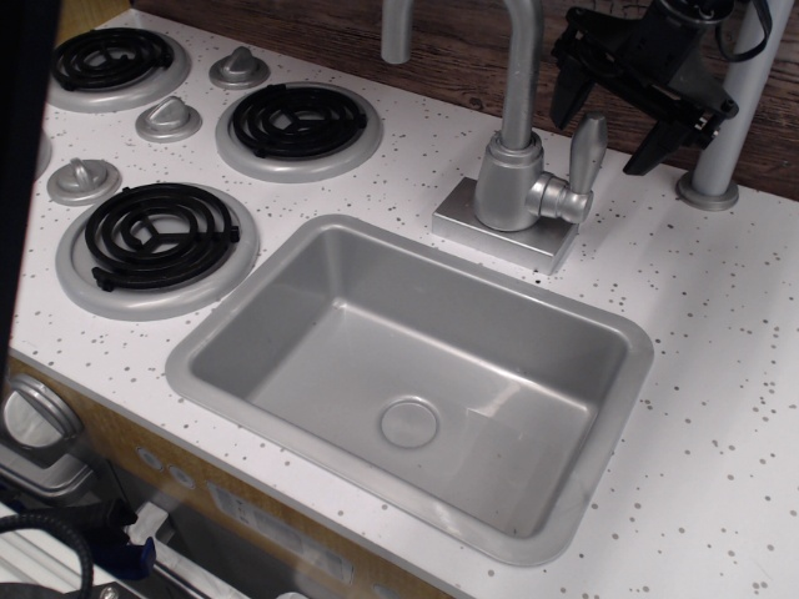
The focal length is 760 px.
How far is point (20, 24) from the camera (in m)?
0.121
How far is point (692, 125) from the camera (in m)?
0.403
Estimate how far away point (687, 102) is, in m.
0.405
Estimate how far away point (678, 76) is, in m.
0.398
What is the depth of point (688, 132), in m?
0.404
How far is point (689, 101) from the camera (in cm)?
40.6
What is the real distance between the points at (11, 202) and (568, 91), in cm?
35.0
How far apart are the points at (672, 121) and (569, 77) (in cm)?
6.0
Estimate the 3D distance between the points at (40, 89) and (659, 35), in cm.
32.6
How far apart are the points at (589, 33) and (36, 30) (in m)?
0.336
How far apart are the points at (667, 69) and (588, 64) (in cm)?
4.6
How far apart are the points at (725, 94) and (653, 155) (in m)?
0.048
